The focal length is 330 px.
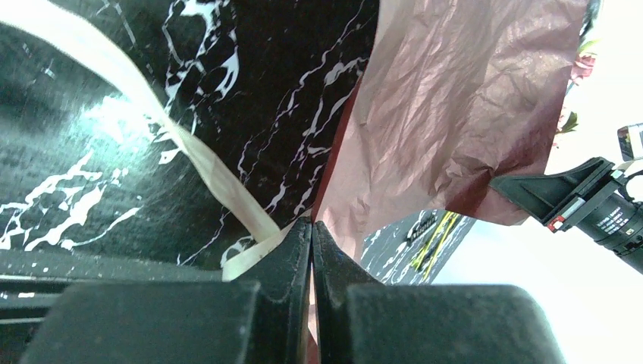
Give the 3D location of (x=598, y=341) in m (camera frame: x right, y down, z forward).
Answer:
(0.586, 0.324, 0.671)

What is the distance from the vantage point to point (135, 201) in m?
0.195

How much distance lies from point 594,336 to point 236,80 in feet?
2.877

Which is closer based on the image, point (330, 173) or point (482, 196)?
point (330, 173)

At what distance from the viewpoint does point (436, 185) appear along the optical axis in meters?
0.447

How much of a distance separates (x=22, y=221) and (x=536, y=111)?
19.18 inches

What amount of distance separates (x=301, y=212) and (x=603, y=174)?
0.349 metres

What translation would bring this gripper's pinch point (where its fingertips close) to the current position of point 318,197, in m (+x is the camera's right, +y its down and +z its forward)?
(0.005, -0.006, 0.170)

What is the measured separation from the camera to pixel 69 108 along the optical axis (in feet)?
0.492

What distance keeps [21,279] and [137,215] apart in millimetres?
65

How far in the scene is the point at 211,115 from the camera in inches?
7.89

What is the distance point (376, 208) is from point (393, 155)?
7.3cm

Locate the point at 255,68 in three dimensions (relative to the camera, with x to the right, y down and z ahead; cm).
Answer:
(-3.8, -7.2, 20.3)

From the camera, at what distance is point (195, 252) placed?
0.816 feet

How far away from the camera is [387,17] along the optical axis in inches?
10.11

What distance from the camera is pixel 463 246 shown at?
0.856m

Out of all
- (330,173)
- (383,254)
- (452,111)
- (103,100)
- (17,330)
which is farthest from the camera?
(383,254)

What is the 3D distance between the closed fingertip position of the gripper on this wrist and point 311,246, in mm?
39

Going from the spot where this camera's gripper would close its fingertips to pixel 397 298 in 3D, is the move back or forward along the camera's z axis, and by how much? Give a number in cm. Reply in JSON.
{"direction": "back", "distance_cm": 11.7}

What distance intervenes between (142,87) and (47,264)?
0.370 feet

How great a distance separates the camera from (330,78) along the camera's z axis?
25.1 centimetres

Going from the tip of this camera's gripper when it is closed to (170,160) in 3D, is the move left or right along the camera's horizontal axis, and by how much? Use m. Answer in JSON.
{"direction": "left", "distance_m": 0.085}

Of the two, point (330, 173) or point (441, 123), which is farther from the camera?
point (441, 123)

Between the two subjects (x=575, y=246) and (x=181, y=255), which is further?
(x=575, y=246)

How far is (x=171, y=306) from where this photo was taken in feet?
0.104

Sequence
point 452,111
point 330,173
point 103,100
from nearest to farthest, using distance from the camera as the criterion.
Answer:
point 103,100, point 330,173, point 452,111

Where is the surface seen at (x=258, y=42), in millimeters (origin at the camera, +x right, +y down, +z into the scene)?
(-34, -86, 196)
